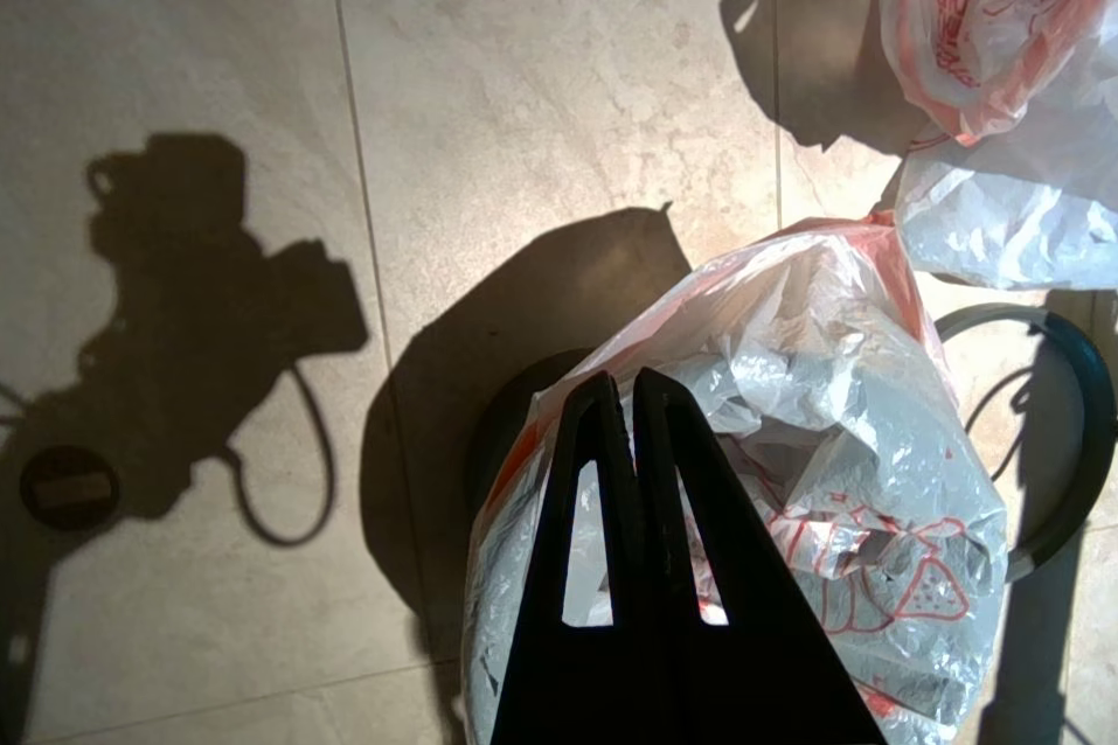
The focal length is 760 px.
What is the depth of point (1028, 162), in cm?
53.6
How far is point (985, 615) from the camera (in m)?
0.35
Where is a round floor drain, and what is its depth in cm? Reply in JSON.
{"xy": [68, 480], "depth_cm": 52.8}
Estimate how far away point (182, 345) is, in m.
0.53
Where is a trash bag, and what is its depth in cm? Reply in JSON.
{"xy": [789, 331], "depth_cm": 26.8}
